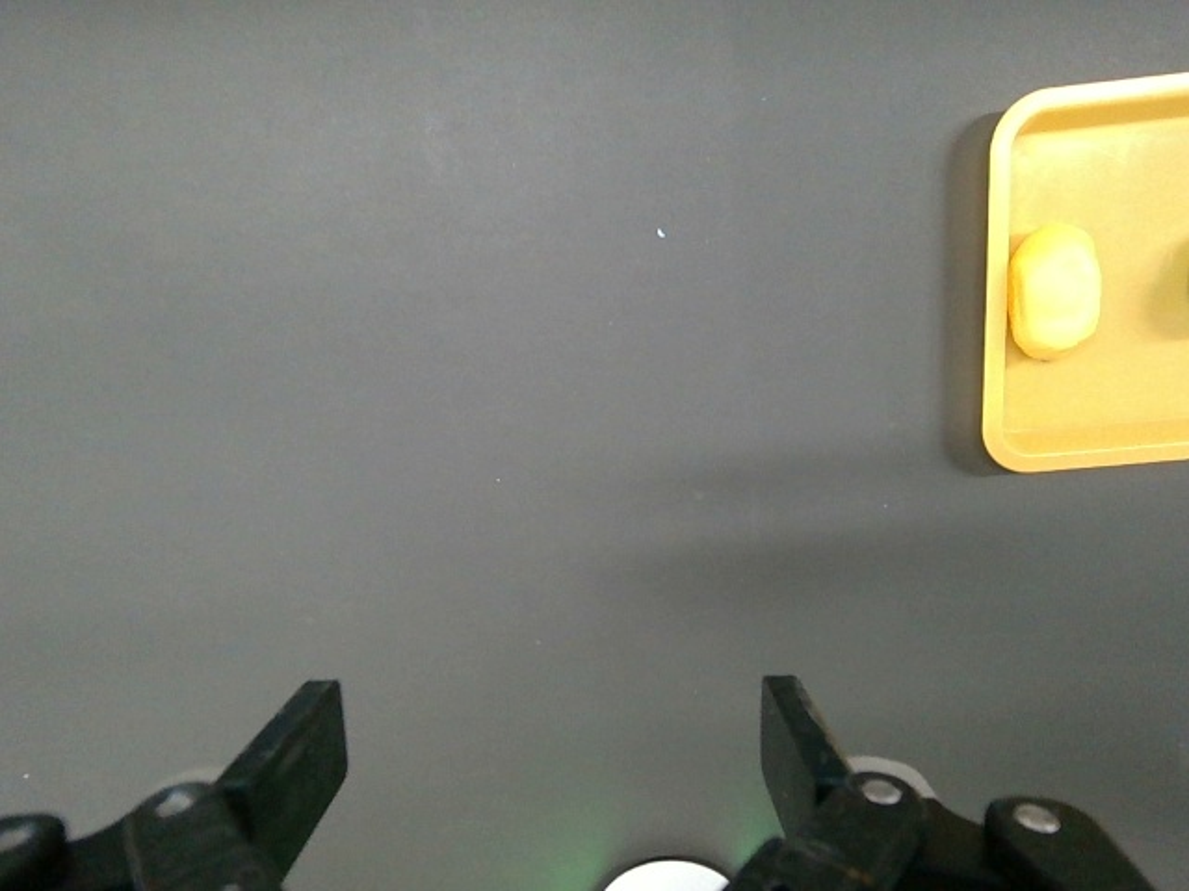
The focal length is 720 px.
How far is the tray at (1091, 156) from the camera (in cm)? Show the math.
Physical size: about 26.0 cm
Edge pixels: (1085, 86), (1085, 466)
Apparent size = 466 - 86 = 380 px
Distance from the camera = focal length * physical size / apparent size = 720 * 26.0 / 380 = 49.3 cm
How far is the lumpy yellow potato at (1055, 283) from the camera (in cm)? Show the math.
Physical size: about 9.2 cm
Edge pixels: (1055, 223), (1055, 357)
Apparent size = 357 - 223 = 134 px
Distance from the camera = focal length * physical size / apparent size = 720 * 9.2 / 134 = 49.4 cm
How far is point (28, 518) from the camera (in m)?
0.595
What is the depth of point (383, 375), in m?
0.557
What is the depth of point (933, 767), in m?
0.619
